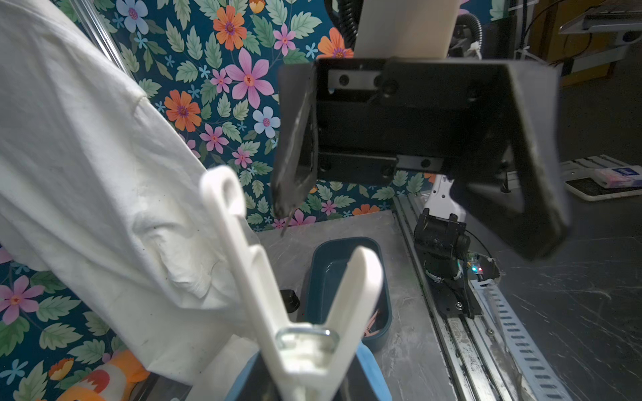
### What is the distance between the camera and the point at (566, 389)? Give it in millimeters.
Relative to the camera, the point at (566, 389) sits at a depth of 317 mm.

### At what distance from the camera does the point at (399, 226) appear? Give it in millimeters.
Seen from the camera, the point at (399, 226) lies at a depth of 678 mm.

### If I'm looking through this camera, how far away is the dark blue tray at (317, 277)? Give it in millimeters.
From where the picture was taken, the dark blue tray at (317, 277) is about 567 mm away.

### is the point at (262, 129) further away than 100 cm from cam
no

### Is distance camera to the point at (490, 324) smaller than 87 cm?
yes

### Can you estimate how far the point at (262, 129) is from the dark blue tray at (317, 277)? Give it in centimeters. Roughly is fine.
The vector from the dark blue tray at (317, 277) to the point at (262, 129) has a length of 43 cm.

